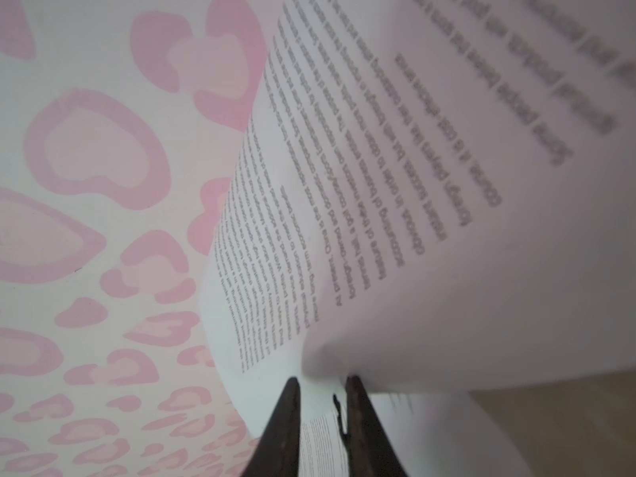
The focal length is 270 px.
Operator: Point (254, 172) or point (351, 160): which one is nearer the camera? Tell me briefly.
Robot: Point (351, 160) is closest.
Operator: how far away is point (152, 158) from the camera in this shot
Tell me briefly.
Robot: Point (152, 158) sits about 0.164 meters away.
Operator: Depth estimate for point (368, 40), please. Tell me briefly.
Robot: I'd estimate 0.096 meters.
Operator: Need depth of point (244, 370) from the camera. Tell me briefly.
Robot: The depth is 0.180 meters.
Operator: Could you estimate how far point (13, 159) is from the camera? Tell me briefly.
Robot: It's roughly 0.141 meters from the lens.
Operator: What's the z-distance of point (179, 70) from the camera? Tell me briefly.
Robot: Roughly 0.142 meters.
